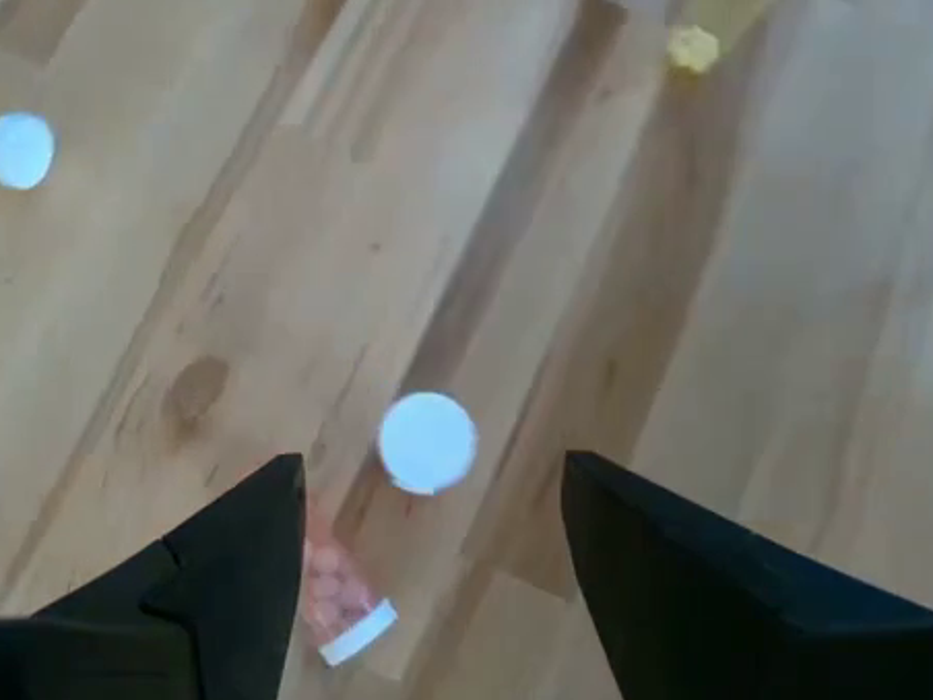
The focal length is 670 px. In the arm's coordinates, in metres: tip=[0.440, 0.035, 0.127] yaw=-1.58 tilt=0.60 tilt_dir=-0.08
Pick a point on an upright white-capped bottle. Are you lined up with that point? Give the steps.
Upright white-capped bottle: at (428, 444)
Spot straight below the gripper: (393, 503)
Offset right in the image ≈ 0.005 m
Offset up in the image ≈ 0.013 m
Image right, in the arm's axes = (cos(yaw), sin(yaw)) = (cos(-1.58), sin(-1.58)) = (-0.009, -1.000)
Image up, in the arm's axes = (-sin(yaw), cos(yaw)) = (1.000, -0.009)
Move = offset right × image right + offset up × image up = 0.005 × (-0.009, -1.000) + 0.013 × (1.000, -0.009) = (0.013, -0.005) m
New position = tip + move = (0.440, 0.035) + (0.013, -0.005) = (0.453, 0.030) m
Length of the move = √(0.013² + (-0.005)²) = 0.014 m
Lined up (within 0.02 m)? 0.014 < 0.02, so yes
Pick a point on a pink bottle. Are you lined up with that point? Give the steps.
Pink bottle: at (337, 597)
Spot straight below the gripper: (393, 503)
Offset right in the image ≈ -0.020 m
Offset up in the image ≈ -0.032 m
Image right, in the arm's axes = (cos(yaw), sin(yaw)) = (cos(-1.58), sin(-1.58)) = (-0.009, -1.000)
Image up, in the arm's axes = (-sin(yaw), cos(yaw)) = (1.000, -0.009)
Move = offset right × image right + offset up × image up = -0.020 × (-0.009, -1.000) + (-0.032) × (1.000, -0.009) = (-0.032, 0.020) m
New position = tip + move = (0.440, 0.035) + (-0.032, 0.020) = (0.408, 0.055) m
Length of the move = √((-0.032)² + 0.020²) = 0.038 m
Lined up (within 0.02 m)? 0.038 ≥ 0.02, so no
